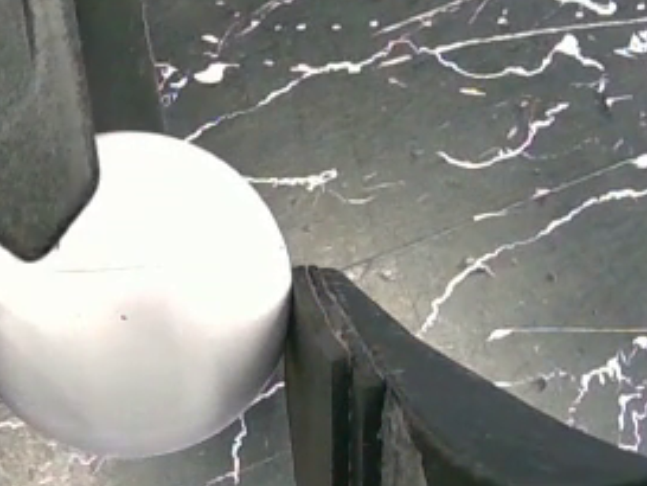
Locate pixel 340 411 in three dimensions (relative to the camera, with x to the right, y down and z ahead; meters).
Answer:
(0.002, 0.020, 0.115)

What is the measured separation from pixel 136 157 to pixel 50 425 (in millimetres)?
41

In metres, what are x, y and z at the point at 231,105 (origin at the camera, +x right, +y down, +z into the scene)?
(-0.028, -0.041, 0.279)

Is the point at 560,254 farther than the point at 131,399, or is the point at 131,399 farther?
the point at 560,254

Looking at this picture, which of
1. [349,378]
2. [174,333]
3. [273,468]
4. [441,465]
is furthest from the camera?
[273,468]

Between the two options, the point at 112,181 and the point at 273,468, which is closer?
the point at 112,181

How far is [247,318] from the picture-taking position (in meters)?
0.13

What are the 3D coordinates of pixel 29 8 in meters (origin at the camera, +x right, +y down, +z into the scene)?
(-0.032, -0.026, 0.098)

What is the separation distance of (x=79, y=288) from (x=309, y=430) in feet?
0.13

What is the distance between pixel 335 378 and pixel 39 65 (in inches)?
2.01

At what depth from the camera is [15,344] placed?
0.13m

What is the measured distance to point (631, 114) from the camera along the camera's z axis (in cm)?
28.4

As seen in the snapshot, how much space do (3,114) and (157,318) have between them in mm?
40

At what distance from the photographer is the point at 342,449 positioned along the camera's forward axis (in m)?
0.11

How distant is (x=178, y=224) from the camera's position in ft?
0.43

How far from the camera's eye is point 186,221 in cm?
13.1

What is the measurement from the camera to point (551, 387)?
0.900ft

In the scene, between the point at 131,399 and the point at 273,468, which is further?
the point at 273,468

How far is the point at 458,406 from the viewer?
0.298ft

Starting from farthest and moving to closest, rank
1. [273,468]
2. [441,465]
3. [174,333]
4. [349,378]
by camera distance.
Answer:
[273,468] → [174,333] → [349,378] → [441,465]

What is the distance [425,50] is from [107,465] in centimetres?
15.3

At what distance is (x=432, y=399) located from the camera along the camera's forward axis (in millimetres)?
92
